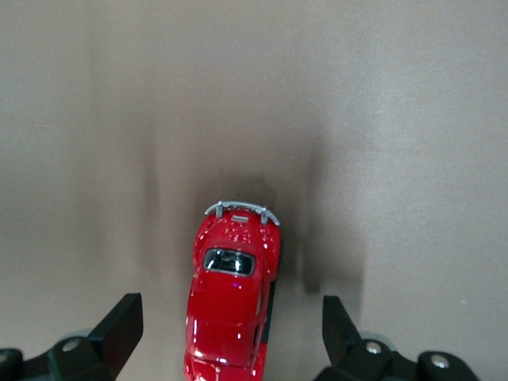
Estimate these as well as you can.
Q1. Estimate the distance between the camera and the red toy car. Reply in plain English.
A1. It's 145 mm away.

